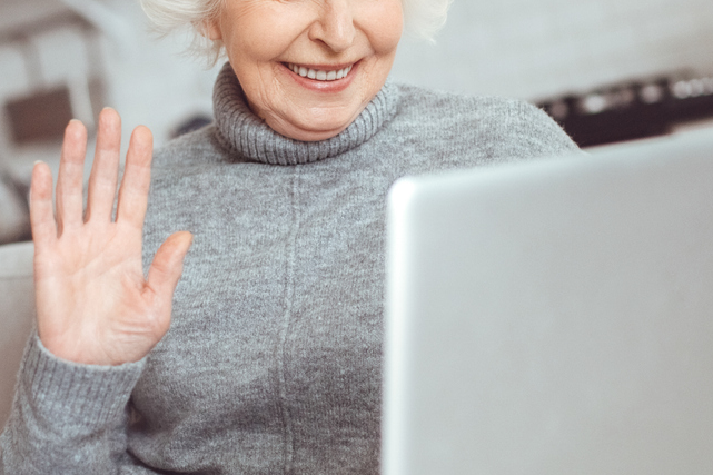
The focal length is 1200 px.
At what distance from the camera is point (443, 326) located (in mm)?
644

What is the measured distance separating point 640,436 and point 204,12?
0.84m

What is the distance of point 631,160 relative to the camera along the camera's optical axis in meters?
0.67

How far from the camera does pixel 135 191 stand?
1070 mm

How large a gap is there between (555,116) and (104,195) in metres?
1.68

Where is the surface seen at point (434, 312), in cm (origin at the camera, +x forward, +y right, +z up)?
(64, 4, -4)

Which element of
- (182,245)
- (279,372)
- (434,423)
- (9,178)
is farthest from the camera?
(9,178)

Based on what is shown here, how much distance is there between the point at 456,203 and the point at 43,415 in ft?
1.83

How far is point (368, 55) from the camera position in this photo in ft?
4.20

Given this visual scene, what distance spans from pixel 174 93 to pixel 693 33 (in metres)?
1.50

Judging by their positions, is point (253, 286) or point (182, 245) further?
point (253, 286)

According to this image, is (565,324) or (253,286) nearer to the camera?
(565,324)

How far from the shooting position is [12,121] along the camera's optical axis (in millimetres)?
3646

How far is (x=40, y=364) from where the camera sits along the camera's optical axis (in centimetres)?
104

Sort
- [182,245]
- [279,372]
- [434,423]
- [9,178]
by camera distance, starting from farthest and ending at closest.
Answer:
[9,178]
[279,372]
[182,245]
[434,423]

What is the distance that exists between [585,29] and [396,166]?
1.75m

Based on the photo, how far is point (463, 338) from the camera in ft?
2.14

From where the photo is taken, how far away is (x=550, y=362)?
676 mm

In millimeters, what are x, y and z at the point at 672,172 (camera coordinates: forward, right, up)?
(682, 183, 37)

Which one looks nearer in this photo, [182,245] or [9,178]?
[182,245]

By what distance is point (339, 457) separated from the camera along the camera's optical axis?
121 cm

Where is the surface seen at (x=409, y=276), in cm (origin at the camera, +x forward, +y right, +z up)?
(63, 3, -2)

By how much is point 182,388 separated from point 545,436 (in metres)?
0.63
